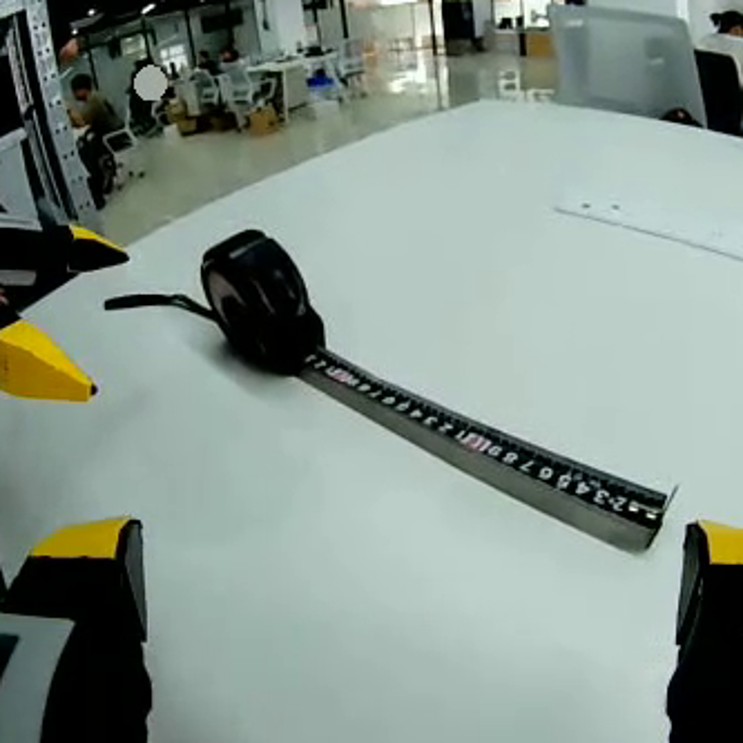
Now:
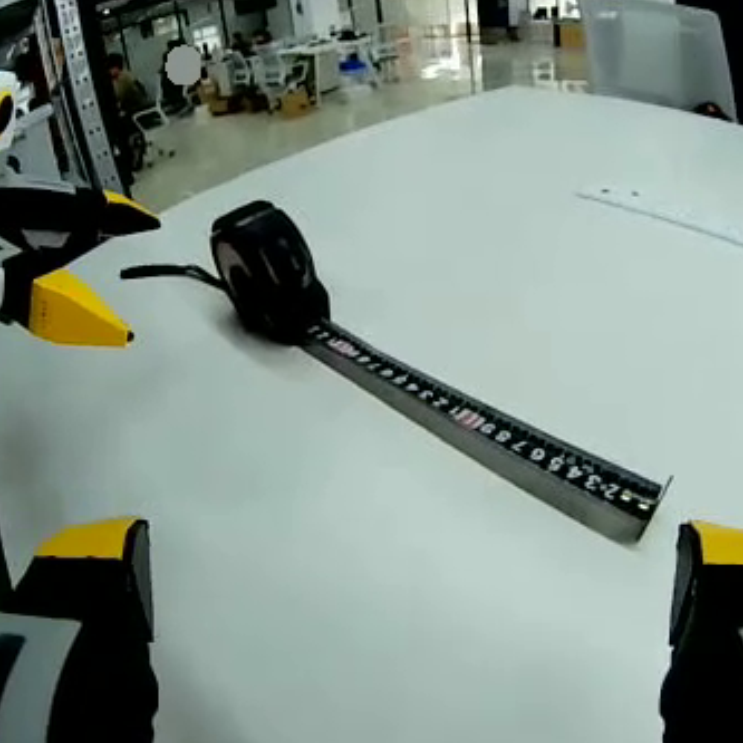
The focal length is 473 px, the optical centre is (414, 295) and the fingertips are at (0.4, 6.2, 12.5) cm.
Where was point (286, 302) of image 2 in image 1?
[281, 331]
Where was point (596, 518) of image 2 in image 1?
[604, 530]
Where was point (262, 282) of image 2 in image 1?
[256, 312]
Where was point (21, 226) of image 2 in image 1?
out of view
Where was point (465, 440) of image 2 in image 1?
[471, 462]
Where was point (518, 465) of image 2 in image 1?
[525, 483]
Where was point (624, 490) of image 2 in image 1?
[631, 501]
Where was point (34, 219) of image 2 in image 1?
[1, 259]
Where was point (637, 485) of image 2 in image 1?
[643, 496]
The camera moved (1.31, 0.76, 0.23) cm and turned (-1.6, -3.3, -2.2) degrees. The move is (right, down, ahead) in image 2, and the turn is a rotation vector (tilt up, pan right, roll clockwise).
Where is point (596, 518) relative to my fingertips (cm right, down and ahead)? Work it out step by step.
Same point in image 1: (604, 530)
Lens distortion: too large to triangulate
Depth by eye ≈ 17.7 cm
Right of the camera ≈ 7.9 cm
Down from the camera ≈ 9.7 cm
From the fingertips = (right, down, depth) - fingertips = (7.9, 9.7, 17.7) - (0.4, 6.2, 12.5) = (7.5, 3.5, 5.2) cm
If I closed now, would that point be between the fingertips? no
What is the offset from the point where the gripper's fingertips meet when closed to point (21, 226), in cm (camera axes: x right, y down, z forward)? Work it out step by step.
Same point in image 1: out of view, so can't triangulate
Depth by eye ≈ 20.2 cm
Right of the camera ≈ -22.8 cm
Down from the camera ≈ -4.0 cm
From the fingertips = (right, down, depth) - fingertips = (-22.8, -4.0, 20.2) - (0.4, 6.2, 12.5) = (-23.2, -10.2, 7.7) cm
If I closed now, would that point be between the fingertips? no
